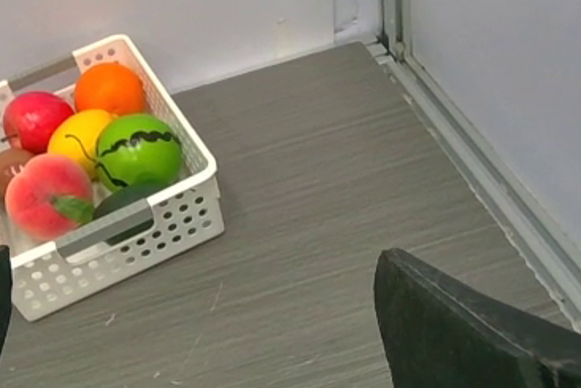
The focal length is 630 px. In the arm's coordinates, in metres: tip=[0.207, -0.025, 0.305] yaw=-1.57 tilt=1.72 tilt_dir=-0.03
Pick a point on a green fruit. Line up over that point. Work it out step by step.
Green fruit: at (138, 151)
Where the gripper would land: below the picture
Offset right in the picture ≈ -0.109 m
Offset up in the picture ≈ 0.347 m
Picture right, in the arm's axes = (cos(yaw), sin(yaw)) = (cos(-1.57), sin(-1.57)) = (0.001, -1.000)
Picture up, in the arm's axes = (-sin(yaw), cos(yaw)) = (1.000, 0.001)
Move = offset right × picture right + offset up × picture up = -0.109 × (0.001, -1.000) + 0.347 × (1.000, 0.001) = (0.347, 0.109) m
New position = tip + move = (0.207, -0.025) + (0.347, 0.109) = (0.554, 0.084) m
Distance to move = √(0.347² + 0.109²) = 0.364 m
Lined up before moving (within 0.02 m)? 0.364 ≥ 0.02, so no
